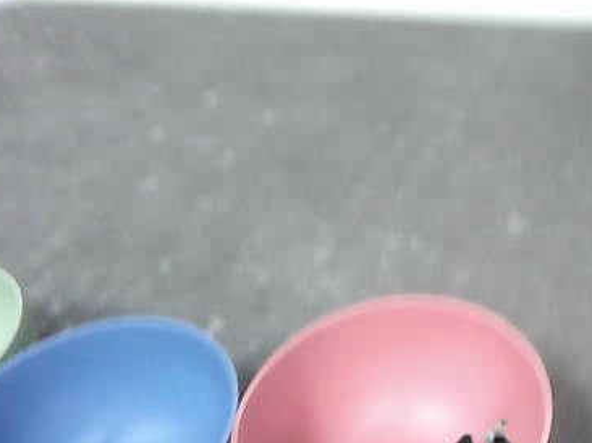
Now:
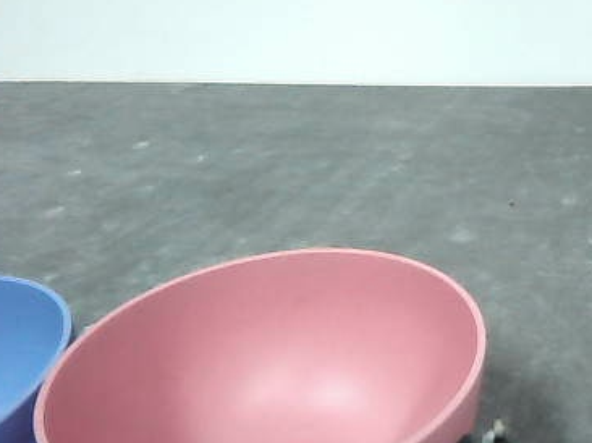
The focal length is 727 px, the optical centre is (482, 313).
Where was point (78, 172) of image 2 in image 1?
[159, 133]
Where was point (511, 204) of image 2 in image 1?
[559, 187]
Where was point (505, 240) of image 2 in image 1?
[554, 231]
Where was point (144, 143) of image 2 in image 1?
[212, 93]
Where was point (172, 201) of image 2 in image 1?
[253, 173]
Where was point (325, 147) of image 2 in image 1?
[383, 106]
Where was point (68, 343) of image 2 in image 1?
[233, 389]
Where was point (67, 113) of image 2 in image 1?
[129, 50]
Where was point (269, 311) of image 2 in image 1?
[374, 345]
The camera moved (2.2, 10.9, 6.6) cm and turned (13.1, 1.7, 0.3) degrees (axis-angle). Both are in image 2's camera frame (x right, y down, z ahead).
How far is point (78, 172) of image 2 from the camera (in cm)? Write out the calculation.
Match in image 1: (159, 133)
Lens distortion: small
Corrected for the turn = (159, 133) rotated by (-13.1, -1.7, -0.3) degrees = (142, 303)
Parallax in y = 303 - 172 = 131 px
Pixels from centre = 303 - 313 = -10 px
Depth = (focal length · move down - pixels from centre · move ahead) / parallax = (727 · 10.9 - (-10) · 6.6) / 131 = (7924.3 - (-66)) / 131 = 7990.3 / 131 = 61.0 cm
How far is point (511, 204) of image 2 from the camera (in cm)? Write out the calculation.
Match in image 1: (559, 187)
Lens distortion: small
Corrected for the turn = (559, 187) rotated by (-13.1, -1.7, -0.3) degrees = (536, 354)
Parallax in y = 354 - 204 = 150 px
Pixels from centre = 354 - 313 = 41 px
Depth = (focal length · move down - pixels from centre · move ahead) / parallax = (727 · 10.9 - 41 · 6.6) / 150 = (7924.3 - 270.6) / 150 = 7653.7 / 150 = 51.0 cm
